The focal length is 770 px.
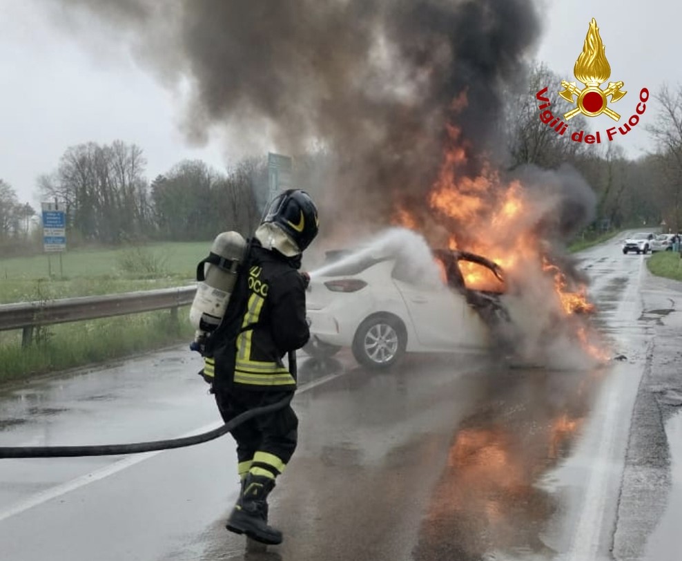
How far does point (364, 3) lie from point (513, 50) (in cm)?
297

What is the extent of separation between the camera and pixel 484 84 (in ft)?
44.1

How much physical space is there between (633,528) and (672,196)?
42.1 m

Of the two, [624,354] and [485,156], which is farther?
[485,156]

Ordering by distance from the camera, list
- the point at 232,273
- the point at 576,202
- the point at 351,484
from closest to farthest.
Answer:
the point at 232,273 → the point at 351,484 → the point at 576,202

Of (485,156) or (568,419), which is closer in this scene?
(568,419)

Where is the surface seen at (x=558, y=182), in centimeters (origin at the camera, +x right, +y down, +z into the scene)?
(349, -157, 1241)

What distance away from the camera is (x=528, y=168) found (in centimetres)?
1282

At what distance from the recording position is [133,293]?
11.7 meters

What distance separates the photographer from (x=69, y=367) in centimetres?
977

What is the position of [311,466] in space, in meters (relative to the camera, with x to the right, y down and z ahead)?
(-0.21, 1.32, 5.49)

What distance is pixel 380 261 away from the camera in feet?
31.2

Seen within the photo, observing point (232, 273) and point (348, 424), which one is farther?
point (348, 424)

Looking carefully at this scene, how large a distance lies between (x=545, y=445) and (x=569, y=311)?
188 inches

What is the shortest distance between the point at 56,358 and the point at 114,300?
1589mm

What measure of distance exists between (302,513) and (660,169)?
3925 cm

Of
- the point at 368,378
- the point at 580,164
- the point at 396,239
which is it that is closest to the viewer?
the point at 368,378

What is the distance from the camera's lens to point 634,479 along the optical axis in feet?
17.1

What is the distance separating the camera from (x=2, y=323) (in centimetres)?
916

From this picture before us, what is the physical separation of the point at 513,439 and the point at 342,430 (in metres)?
1.40

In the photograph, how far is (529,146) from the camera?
108ft

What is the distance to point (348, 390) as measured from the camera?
8203 mm

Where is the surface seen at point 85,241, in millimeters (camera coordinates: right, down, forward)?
(-14835, -2262, 44781)
